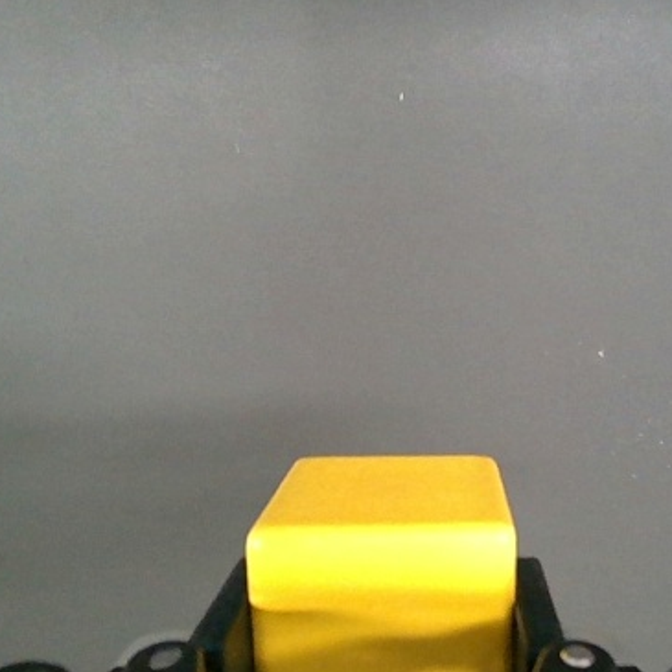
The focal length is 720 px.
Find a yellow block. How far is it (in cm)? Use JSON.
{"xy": [380, 590], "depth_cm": 12.7}
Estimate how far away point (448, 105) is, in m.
0.496
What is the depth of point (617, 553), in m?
0.569
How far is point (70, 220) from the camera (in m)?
0.523
